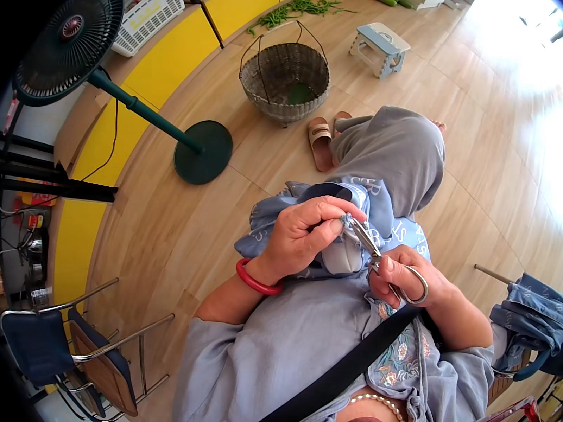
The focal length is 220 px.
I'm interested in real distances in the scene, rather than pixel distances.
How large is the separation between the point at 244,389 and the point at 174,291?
3.072 ft

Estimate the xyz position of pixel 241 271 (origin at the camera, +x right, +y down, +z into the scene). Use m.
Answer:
(-0.055, 0.079, 0.277)

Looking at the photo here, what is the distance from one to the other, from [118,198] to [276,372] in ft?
4.311

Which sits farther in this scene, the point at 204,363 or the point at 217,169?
the point at 217,169

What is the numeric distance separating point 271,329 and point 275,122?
85.6 centimetres

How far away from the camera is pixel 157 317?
3.048 ft

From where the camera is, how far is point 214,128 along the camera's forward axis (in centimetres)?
92.1

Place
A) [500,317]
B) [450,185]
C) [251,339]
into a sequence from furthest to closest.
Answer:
[450,185]
[500,317]
[251,339]

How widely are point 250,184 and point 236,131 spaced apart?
10.32 inches

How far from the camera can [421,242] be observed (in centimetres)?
34.1

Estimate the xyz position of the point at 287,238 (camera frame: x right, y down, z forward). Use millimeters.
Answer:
(6, 30, 227)

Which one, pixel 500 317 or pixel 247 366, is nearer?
pixel 247 366

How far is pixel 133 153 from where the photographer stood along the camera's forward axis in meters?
1.027

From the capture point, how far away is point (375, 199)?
0.279 meters

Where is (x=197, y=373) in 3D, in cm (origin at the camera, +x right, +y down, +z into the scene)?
(-10.3, 17.9, 17.8)

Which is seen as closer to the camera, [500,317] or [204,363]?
[204,363]

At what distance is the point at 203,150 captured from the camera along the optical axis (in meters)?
0.905

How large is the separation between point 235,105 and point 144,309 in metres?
1.172

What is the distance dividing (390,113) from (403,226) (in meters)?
0.210

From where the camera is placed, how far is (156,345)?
39.65 inches

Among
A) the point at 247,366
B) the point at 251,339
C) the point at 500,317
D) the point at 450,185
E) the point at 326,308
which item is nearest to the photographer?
the point at 247,366

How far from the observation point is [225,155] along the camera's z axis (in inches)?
35.73

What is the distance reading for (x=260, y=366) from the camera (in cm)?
17.9
